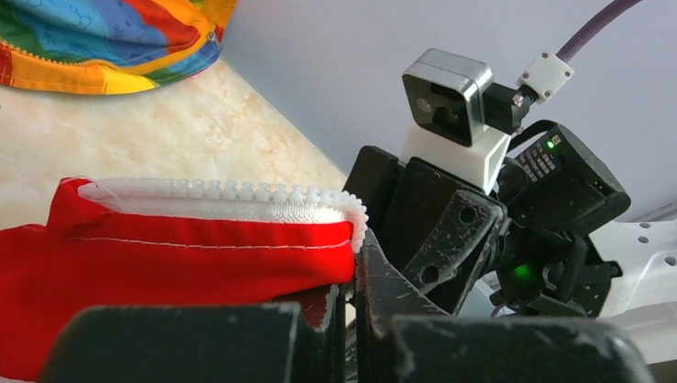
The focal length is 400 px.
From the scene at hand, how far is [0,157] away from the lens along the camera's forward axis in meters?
0.250

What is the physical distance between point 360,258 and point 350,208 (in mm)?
15

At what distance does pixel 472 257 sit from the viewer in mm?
193

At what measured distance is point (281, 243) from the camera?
0.106m

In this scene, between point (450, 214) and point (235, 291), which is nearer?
point (235, 291)

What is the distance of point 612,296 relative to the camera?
0.929ft

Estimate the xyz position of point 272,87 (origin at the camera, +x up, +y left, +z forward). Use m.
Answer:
(0.157, 0.099, 0.600)

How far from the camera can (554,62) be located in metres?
0.186

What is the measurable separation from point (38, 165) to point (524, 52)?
1.829 ft

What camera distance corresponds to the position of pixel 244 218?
0.107 metres

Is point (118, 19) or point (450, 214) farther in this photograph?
point (118, 19)

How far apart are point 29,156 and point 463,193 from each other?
273 mm

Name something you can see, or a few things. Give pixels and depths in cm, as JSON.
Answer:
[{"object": "white zipper teeth", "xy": [231, 190], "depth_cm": 10.7}]

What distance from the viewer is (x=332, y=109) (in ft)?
2.019

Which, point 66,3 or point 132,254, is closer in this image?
point 132,254

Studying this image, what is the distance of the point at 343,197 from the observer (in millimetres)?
116

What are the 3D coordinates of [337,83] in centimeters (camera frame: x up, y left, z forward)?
(16.1, 0.1, 58.9)

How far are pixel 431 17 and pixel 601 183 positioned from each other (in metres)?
0.376
